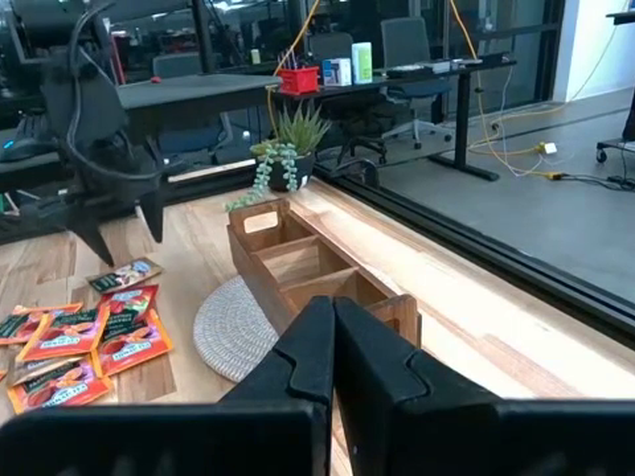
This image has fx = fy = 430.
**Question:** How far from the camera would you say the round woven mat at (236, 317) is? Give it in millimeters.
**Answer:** Roughly 397 millimeters.

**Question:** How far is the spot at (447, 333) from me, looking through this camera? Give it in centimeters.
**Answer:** Roughly 36.1 centimeters.

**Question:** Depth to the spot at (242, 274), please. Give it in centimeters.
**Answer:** Roughly 43.7 centimeters.

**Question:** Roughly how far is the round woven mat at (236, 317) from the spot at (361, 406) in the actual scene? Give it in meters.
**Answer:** Roughly 0.336 meters.

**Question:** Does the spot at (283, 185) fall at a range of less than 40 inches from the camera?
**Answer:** Yes.

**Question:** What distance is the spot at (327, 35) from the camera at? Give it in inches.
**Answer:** Roughly 110.3 inches.

